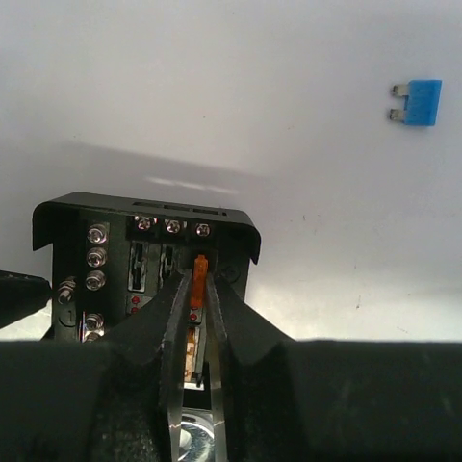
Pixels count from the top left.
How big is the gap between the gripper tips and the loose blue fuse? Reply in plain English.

The straight-line distance between the gripper tips and the loose blue fuse is 12.1 centimetres.

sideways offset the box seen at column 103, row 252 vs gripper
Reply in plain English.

The side offset from the fingertips to the box works out to 3.5 centimetres to the left.

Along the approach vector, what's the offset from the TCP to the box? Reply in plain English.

The box lies ahead of the gripper tips, along the gripper axis, by 1.0 centimetres.

